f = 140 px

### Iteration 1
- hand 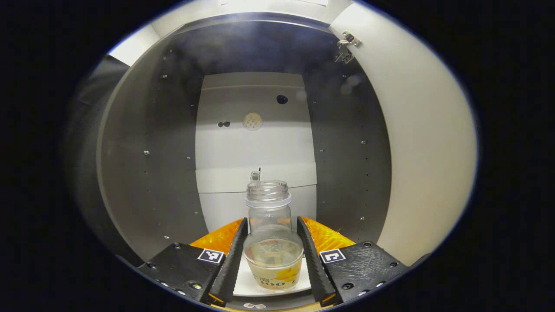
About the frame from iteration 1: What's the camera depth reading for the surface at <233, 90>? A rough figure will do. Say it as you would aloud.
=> Thirty-six centimetres

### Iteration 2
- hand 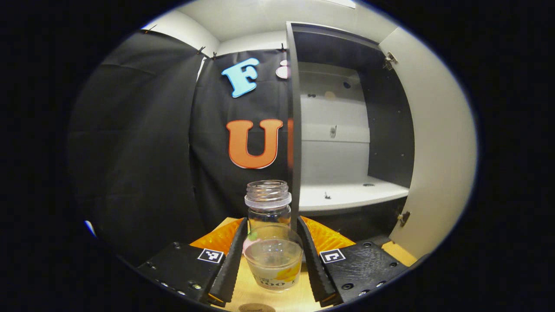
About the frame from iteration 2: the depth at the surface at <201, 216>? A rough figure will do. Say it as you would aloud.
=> Seventy-five centimetres
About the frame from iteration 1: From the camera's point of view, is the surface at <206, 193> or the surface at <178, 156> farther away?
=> The surface at <206, 193>
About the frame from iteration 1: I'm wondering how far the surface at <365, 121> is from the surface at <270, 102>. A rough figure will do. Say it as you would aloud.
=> Twenty-nine centimetres
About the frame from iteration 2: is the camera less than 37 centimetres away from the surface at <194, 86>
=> No
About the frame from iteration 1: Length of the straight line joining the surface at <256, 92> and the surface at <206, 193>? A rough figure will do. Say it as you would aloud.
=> Thirty-six centimetres
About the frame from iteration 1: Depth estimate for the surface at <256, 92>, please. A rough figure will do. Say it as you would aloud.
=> Thirty-eight centimetres
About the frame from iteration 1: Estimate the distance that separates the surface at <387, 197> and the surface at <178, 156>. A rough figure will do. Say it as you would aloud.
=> Thirty-eight centimetres
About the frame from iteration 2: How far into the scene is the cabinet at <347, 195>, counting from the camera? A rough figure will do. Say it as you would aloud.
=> Twenty-nine centimetres
